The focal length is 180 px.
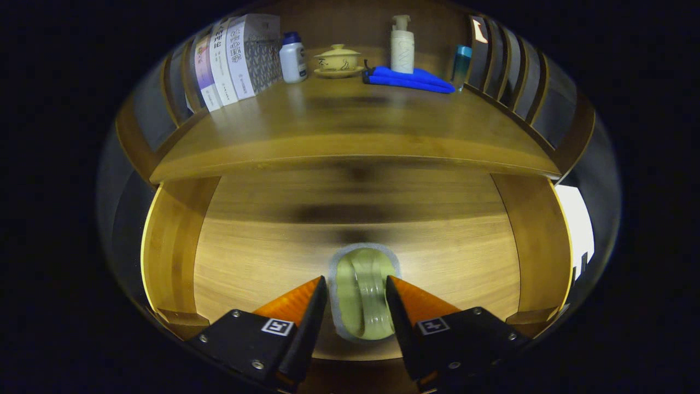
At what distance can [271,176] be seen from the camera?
0.250 metres

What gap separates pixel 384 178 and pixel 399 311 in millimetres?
196

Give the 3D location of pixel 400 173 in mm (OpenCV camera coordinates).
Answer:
(67, -52, 252)

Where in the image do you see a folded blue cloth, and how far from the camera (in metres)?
[410, 81], 0.193 metres

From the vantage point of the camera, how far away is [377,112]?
0.146 meters

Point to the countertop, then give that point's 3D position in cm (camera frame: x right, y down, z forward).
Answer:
[350,137], at (-0.3, -5.6, 12.2)

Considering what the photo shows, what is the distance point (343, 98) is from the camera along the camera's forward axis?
16.8 cm

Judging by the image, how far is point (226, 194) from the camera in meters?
0.231

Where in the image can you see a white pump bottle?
(402,46)

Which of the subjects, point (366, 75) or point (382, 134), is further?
point (366, 75)

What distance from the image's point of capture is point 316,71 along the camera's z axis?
0.717 ft

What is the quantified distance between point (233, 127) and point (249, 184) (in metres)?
0.118

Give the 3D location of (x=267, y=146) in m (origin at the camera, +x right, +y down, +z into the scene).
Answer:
(-0.067, -0.050, 0.120)

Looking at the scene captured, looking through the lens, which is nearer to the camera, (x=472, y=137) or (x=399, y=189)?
(x=472, y=137)

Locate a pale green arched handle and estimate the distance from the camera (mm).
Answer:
(365, 293), 130 mm

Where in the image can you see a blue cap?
[292,37]

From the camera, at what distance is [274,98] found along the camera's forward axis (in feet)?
0.603

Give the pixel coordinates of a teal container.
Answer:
(462, 63)

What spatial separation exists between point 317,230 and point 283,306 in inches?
4.77

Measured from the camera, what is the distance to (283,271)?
0.573ft

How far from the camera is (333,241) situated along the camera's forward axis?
195 mm

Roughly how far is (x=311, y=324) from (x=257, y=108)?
10.11 inches

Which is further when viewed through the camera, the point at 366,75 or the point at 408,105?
the point at 366,75
